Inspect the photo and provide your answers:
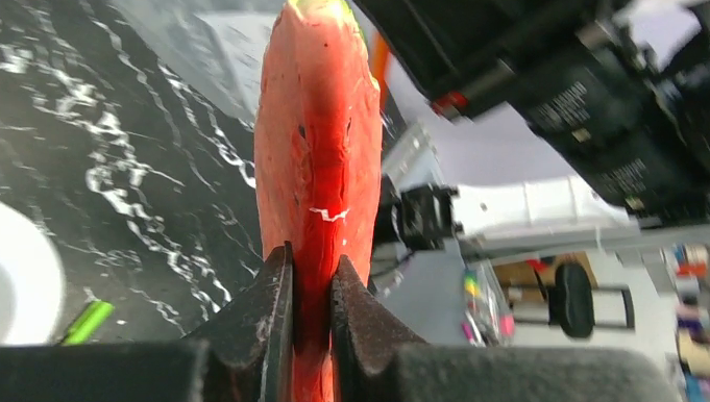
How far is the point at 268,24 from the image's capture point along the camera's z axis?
1.900ft

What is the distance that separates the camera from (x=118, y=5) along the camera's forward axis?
410mm

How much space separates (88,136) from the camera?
0.370 metres

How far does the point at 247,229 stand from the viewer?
1.632 ft

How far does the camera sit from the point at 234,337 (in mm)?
74

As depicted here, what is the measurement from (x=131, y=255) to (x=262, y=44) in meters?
0.317

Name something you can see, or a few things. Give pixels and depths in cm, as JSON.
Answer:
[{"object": "watermelon slice", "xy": [316, 130], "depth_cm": 9.9}]

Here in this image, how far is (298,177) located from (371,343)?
49 mm

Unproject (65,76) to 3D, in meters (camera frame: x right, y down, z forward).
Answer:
(-0.247, -0.106, 0.361)

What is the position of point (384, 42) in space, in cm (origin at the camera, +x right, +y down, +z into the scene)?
(1.7, -9.3, 26.4)

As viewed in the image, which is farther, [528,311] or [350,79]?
[528,311]

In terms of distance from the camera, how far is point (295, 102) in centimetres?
9.9

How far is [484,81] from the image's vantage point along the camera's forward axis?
9.02 inches

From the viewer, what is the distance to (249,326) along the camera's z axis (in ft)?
0.260

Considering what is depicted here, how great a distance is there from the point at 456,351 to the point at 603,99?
22.9cm

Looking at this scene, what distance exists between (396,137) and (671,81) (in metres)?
0.585

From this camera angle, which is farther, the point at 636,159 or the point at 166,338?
the point at 166,338

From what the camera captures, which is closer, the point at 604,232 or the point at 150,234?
the point at 150,234
